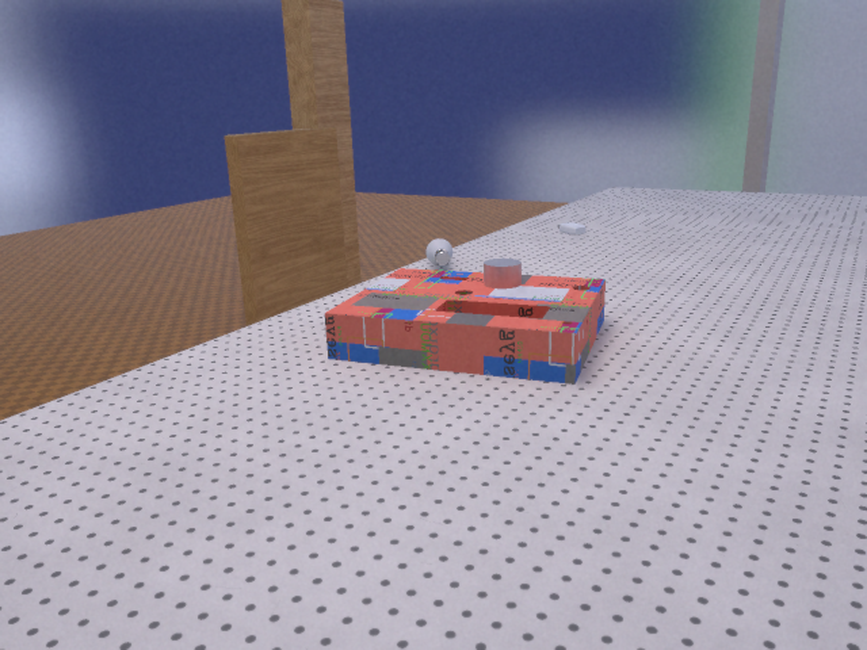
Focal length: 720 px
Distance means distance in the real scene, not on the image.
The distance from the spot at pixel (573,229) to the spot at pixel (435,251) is 21.8 cm.
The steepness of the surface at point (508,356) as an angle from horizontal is 90°.
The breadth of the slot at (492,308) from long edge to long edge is 2.7 cm.
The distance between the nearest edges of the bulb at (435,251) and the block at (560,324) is 11.5 cm.
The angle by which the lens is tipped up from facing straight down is 72°.
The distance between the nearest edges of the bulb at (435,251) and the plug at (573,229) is 19.1 cm.
